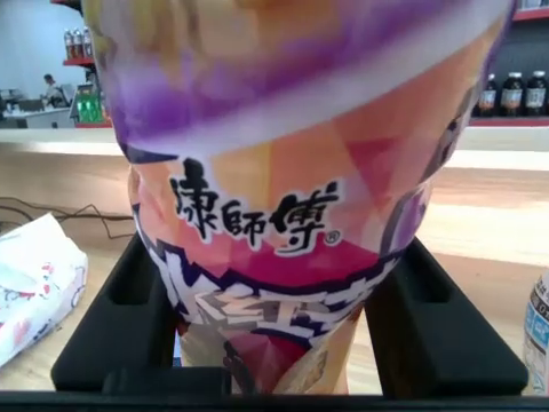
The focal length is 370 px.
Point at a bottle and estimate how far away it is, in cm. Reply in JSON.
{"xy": [536, 85], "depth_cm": 138.3}
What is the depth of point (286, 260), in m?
0.066
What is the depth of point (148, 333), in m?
0.075
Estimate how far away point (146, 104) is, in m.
0.054
